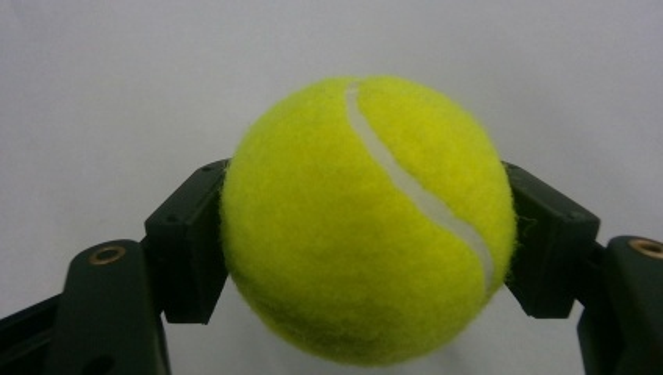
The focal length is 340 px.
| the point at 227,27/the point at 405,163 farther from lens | the point at 227,27 |
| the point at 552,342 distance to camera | 5.5 inches |
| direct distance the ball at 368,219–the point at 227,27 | 7.1 inches |
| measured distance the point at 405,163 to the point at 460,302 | 1.2 inches |
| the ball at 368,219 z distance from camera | 2.4 inches |
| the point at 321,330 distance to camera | 2.6 inches |
